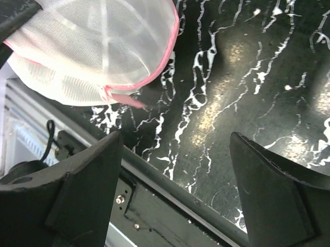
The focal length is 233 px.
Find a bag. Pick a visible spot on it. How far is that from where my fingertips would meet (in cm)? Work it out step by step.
Where the fingertips would meet: pixel (174, 137), depth ≈ 14.9 cm
Bag: pixel (86, 28), depth ≈ 17.8 cm
Forward = object depth - fingertip depth = 17.8 - 14.9 = 2.9 cm
Right of the fingertips ≈ -6.8 cm
Down from the fingertips ≈ -8.0 cm
Total distance = sqrt(forward^2 + right^2 + down^2) = sqrt(2.9^2 + (-6.8)^2 + (-8.0)^2) = 10.9 cm
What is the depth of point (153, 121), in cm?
35.1
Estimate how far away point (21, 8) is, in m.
0.150
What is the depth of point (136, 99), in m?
0.358
